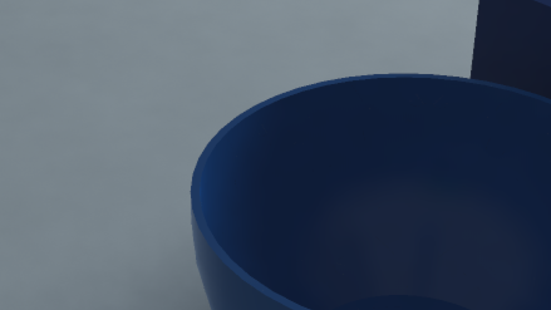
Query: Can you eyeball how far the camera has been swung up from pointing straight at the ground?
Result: 57°.
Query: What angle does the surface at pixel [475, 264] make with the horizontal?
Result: 50°.
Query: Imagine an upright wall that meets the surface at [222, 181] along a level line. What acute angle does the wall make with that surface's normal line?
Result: 84°.
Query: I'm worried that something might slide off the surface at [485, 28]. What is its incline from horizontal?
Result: 90°.
